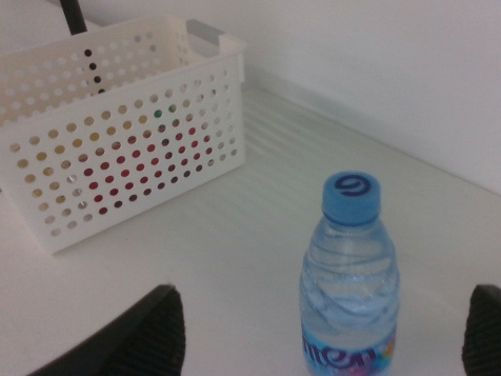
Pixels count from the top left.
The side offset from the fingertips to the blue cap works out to 1.9cm right.
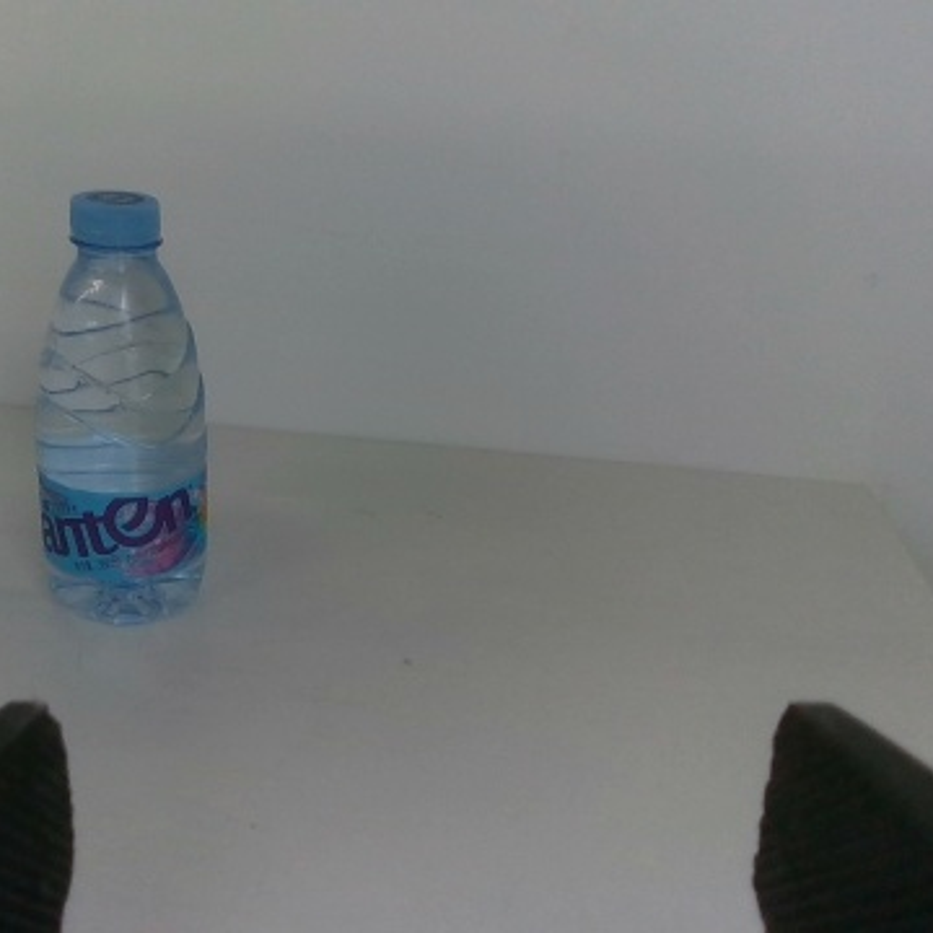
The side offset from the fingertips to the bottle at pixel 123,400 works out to 9.9cm left.
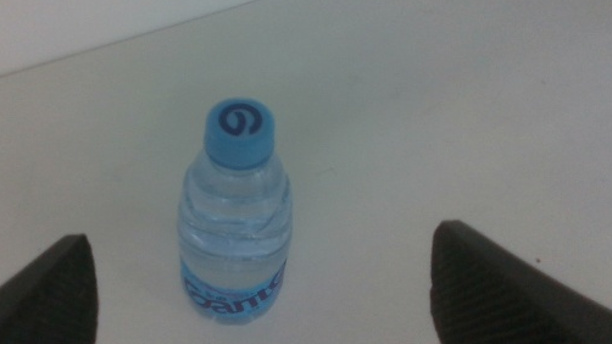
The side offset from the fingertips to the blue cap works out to 0.9cm left.
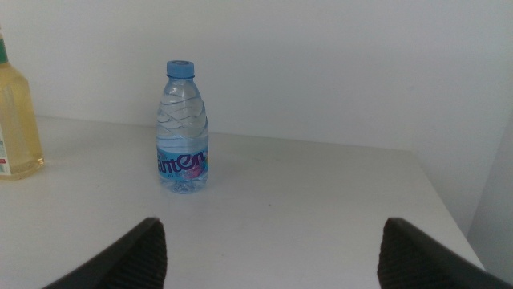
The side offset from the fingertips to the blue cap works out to 9.8cm left.
